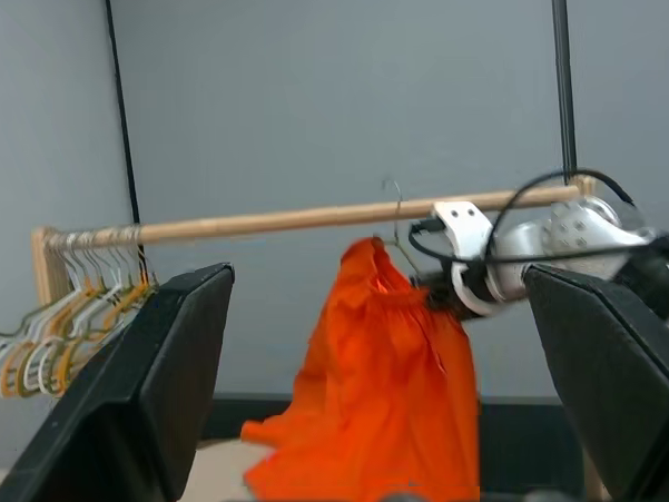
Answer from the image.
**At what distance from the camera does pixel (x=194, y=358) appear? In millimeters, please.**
It's 77 mm away.

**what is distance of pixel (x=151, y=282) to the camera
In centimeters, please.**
Estimated at 63.0 cm.

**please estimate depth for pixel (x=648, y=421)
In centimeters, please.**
About 6.5 cm.

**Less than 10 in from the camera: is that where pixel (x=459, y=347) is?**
No.

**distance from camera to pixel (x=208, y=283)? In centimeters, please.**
Roughly 8.7 cm.

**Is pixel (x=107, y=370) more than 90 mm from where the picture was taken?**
No.

